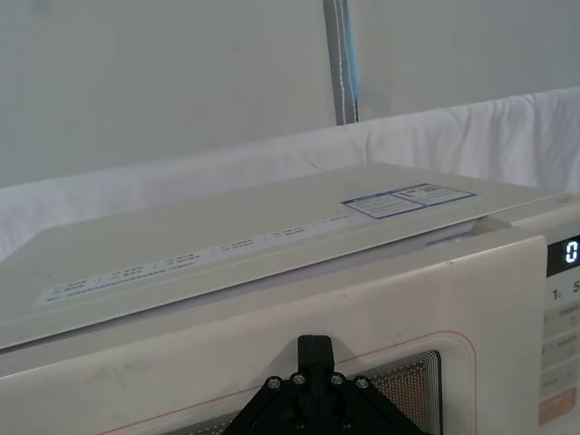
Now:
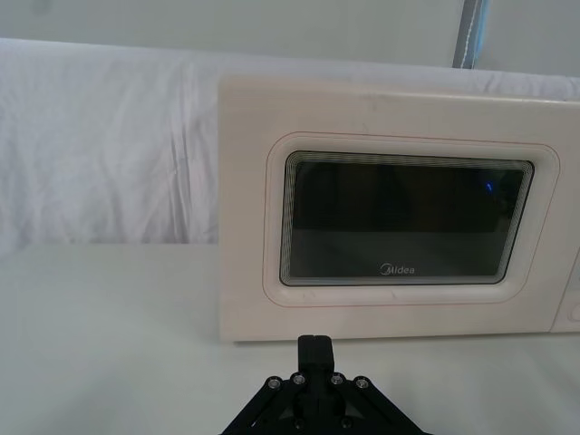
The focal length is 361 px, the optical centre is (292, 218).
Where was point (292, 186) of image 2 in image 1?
out of view
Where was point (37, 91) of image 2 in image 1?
out of view
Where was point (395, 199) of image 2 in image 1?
out of view
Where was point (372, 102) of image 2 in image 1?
[116, 380]
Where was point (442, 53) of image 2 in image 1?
[319, 97]
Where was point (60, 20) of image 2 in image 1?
out of view
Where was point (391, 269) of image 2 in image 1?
out of view
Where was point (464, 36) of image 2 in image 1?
[337, 76]
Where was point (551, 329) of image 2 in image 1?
out of view
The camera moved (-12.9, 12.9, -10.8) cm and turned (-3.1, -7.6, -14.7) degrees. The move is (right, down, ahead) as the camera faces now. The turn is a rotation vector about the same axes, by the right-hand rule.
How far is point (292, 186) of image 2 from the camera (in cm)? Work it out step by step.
Same point in image 1: out of view, so can't triangulate
Estimated depth ≈ 29.3 cm
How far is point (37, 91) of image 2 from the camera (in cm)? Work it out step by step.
Same point in image 1: out of view, so can't triangulate
Estimated depth ≈ 54.6 cm
